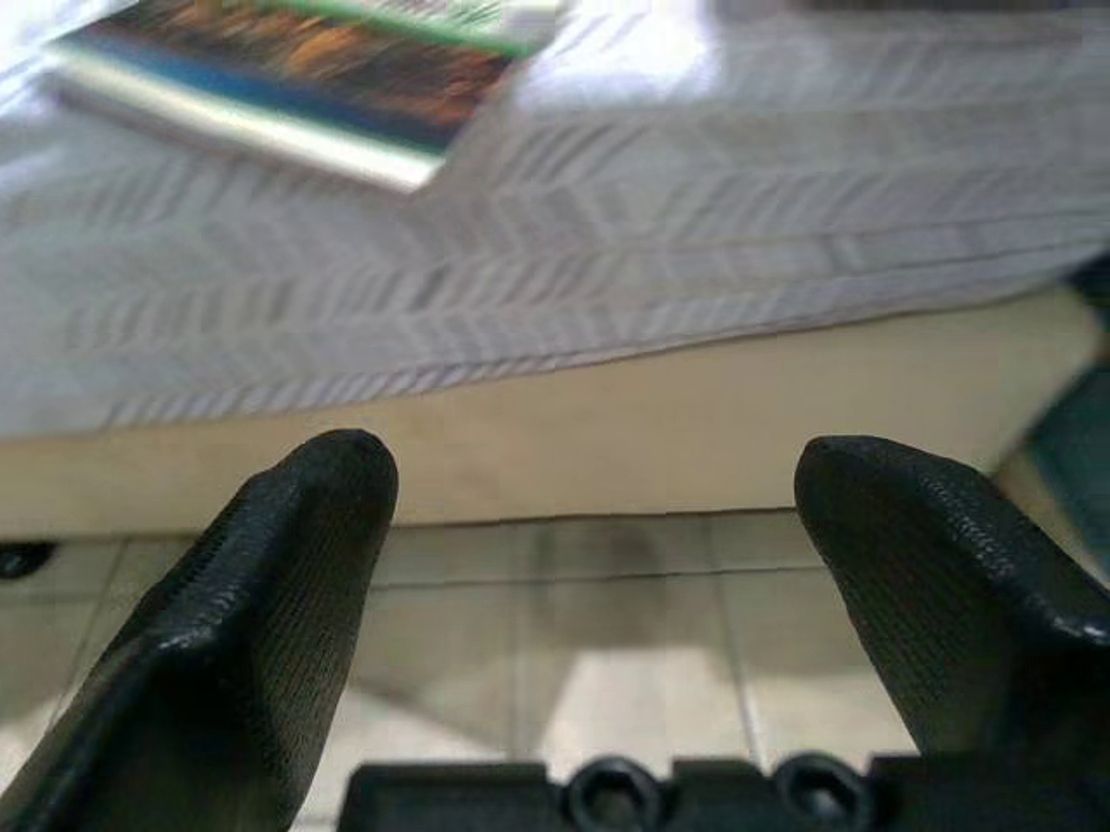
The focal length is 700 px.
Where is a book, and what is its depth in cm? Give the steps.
Position in the image: (293, 70)
Opposite edges: (66, 95), (484, 95)
Size in the image = 484 − 66 = 418 px
Actual size ≈ 20.0 cm
Depth = focal length × actual size ÷ size in the image = 700 × 20.0 ÷ 418 = 33.5 cm
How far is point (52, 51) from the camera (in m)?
0.341
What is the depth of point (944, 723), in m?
0.071
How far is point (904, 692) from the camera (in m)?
0.078
